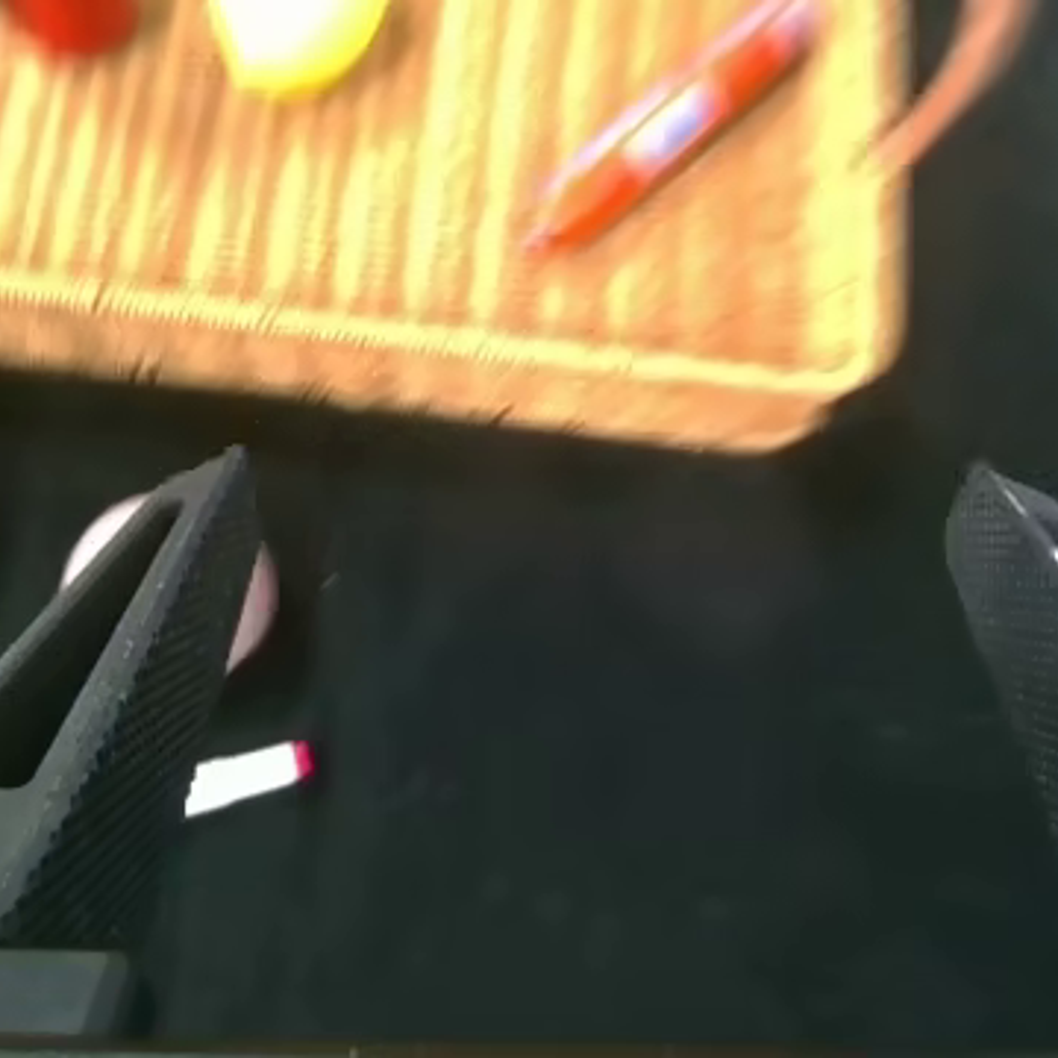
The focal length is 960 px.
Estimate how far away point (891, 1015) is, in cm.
34.4
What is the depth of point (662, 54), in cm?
42.8
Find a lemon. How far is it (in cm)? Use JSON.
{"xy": [292, 42], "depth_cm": 36.6}
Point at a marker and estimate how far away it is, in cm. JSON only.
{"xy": [686, 113], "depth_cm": 38.7}
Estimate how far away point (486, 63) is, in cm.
41.9
